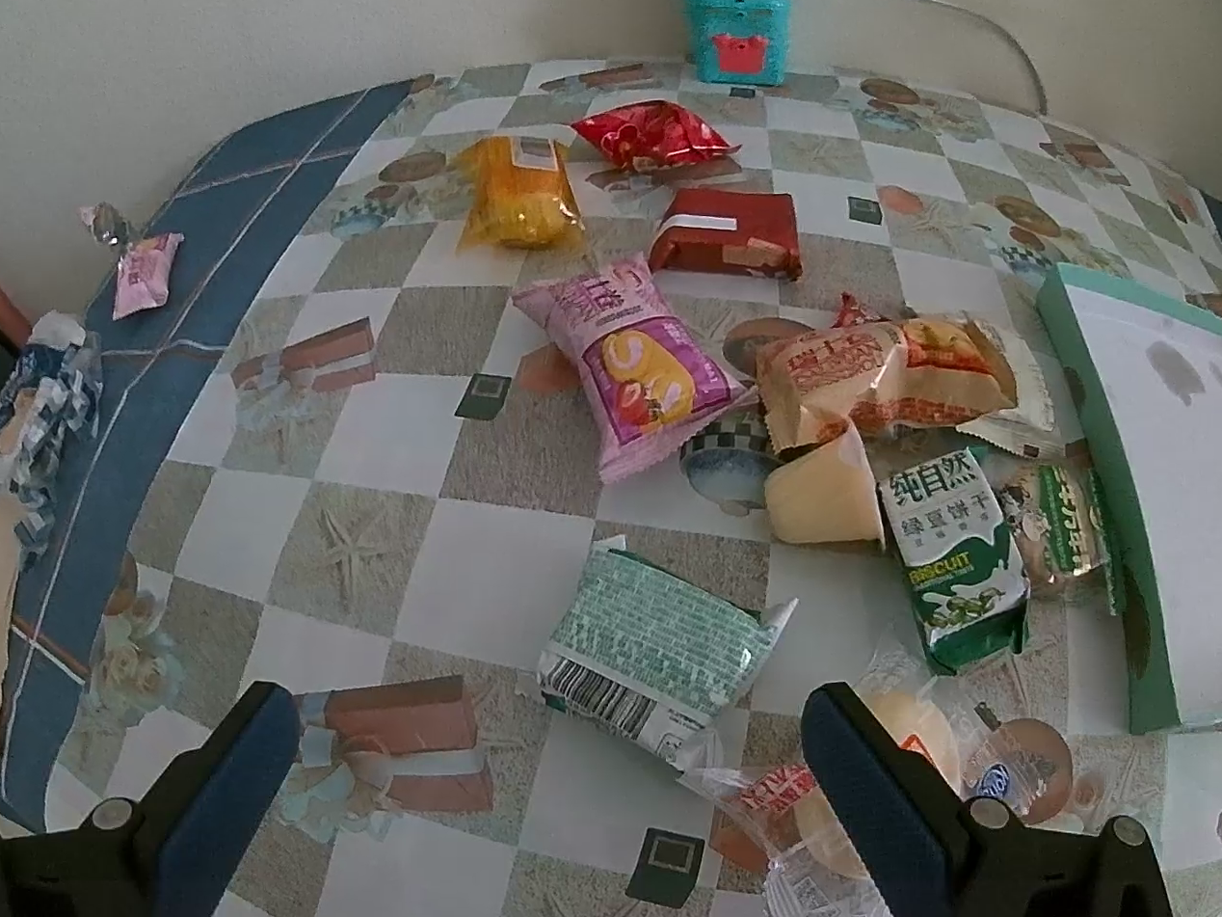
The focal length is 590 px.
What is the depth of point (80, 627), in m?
0.249
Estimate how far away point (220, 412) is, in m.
0.290
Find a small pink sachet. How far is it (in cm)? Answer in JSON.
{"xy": [146, 280], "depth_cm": 34.6}
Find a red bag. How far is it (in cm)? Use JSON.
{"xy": [652, 135], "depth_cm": 28.5}
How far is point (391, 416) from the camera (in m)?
0.260
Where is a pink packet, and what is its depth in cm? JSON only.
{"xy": [633, 362], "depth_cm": 20.2}
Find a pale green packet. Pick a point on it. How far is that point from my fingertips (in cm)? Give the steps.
Where the fingertips would meet: at (546, 671), depth ≈ 13.1 cm
Pale green packet: at (652, 651), depth ≈ 16.7 cm
Ahead = object depth − fingertip depth = 16.7 − 13.1 = 3.6 cm
Right of the fingertips ≈ 3.1 cm
Down from the fingertips ≈ 0.4 cm
Distance = √(ahead² + right² + down²) = √(3.6² + 3.1² + 0.4²) = 4.8 cm
